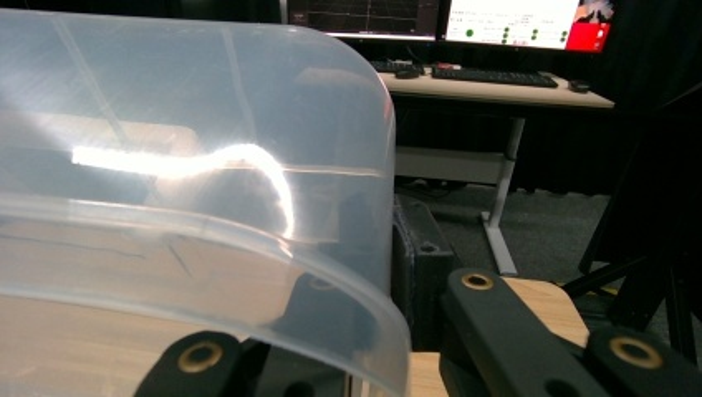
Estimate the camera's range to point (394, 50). 62.9 inches
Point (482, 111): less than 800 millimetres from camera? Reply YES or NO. NO
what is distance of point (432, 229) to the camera 3.5 inches
